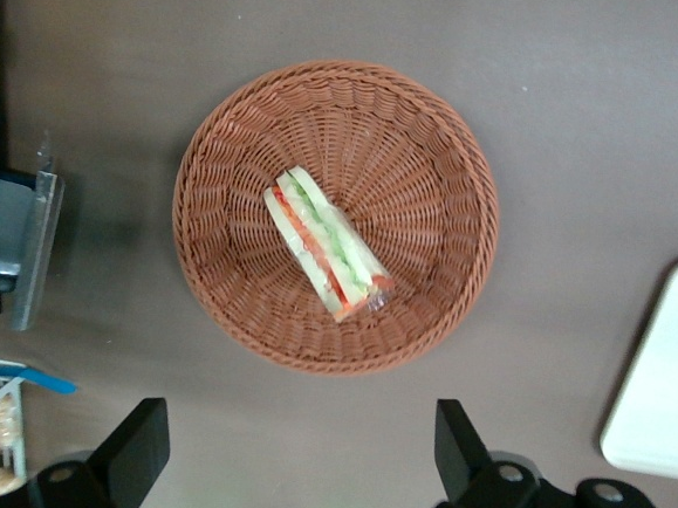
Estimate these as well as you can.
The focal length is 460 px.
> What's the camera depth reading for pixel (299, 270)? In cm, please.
It's roughly 46.4 cm from the lens.
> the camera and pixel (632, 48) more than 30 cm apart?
yes
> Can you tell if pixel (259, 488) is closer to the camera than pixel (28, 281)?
no
